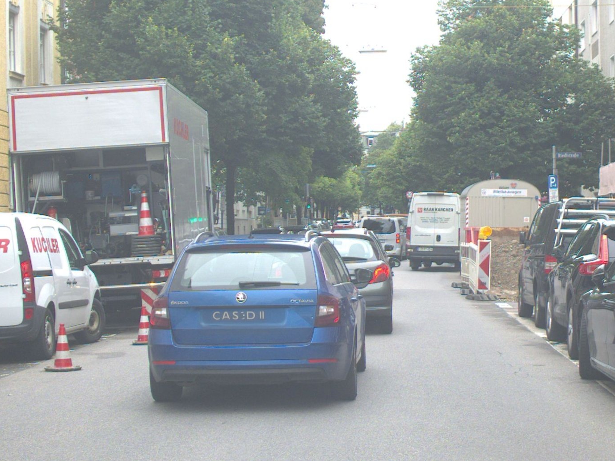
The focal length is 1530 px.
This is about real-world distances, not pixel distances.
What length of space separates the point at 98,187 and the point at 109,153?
25.1 inches

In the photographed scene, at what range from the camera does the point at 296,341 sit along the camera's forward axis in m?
12.1

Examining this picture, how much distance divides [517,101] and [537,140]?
161 centimetres

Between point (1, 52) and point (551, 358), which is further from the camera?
point (1, 52)

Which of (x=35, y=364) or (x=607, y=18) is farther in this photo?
(x=607, y=18)

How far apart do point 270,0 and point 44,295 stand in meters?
26.0

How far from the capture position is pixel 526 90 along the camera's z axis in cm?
5695

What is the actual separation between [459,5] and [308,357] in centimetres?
5005

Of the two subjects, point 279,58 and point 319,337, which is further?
point 279,58

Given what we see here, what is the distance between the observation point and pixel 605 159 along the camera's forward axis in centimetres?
5758

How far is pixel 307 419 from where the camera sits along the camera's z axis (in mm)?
11923

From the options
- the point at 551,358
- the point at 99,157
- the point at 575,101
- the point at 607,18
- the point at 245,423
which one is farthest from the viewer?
the point at 607,18

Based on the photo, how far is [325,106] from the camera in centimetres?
5380

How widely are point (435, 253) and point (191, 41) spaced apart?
1435 centimetres

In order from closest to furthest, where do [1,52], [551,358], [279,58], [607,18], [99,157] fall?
[551,358] < [99,157] < [1,52] < [279,58] < [607,18]

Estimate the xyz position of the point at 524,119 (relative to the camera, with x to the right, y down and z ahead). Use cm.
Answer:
(797, -404, 5603)

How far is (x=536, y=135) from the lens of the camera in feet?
185

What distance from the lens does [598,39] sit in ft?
238

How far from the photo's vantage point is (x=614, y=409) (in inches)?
503

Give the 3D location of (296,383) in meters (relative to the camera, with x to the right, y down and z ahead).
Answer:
(-0.09, 1.20, 12.09)

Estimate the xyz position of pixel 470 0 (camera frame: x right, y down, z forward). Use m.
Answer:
(6.42, -9.02, 60.21)

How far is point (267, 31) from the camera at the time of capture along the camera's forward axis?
45.3 m

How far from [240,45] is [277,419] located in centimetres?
2934
